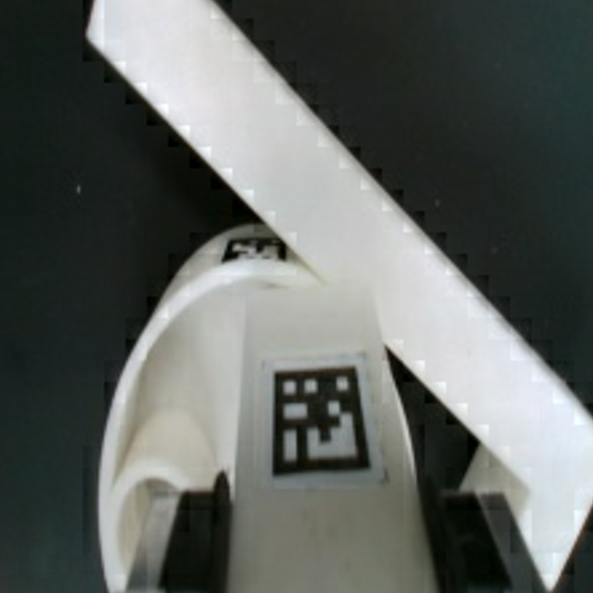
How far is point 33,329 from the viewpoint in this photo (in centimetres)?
15.5

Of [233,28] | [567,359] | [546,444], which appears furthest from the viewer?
[567,359]

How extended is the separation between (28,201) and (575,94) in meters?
0.187

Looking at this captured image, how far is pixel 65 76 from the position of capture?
0.140 metres

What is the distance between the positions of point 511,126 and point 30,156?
6.42 inches

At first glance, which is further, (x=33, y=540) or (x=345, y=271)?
(x=33, y=540)

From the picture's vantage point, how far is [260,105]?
112 mm

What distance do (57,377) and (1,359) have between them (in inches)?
0.82

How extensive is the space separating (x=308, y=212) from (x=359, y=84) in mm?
39

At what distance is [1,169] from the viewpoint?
0.477 feet

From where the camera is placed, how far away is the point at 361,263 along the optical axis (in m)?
0.120

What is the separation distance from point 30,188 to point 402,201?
128 mm

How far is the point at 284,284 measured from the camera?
105mm

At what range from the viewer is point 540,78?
0.139 meters

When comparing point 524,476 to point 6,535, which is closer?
point 524,476

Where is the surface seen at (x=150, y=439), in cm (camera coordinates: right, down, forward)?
(-4.8, 2.6, 13.9)

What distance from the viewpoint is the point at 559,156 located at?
143 mm

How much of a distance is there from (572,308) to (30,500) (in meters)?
0.210

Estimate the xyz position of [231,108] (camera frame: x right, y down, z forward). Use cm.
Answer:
(-1.7, -2.8, 11.2)

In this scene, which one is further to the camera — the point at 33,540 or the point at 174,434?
the point at 33,540

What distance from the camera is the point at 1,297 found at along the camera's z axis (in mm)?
153

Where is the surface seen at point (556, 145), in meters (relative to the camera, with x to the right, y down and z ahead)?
(0.088, -0.029, 0.143)

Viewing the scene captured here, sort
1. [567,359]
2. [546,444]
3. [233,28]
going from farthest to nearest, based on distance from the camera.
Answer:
1. [567,359]
2. [546,444]
3. [233,28]
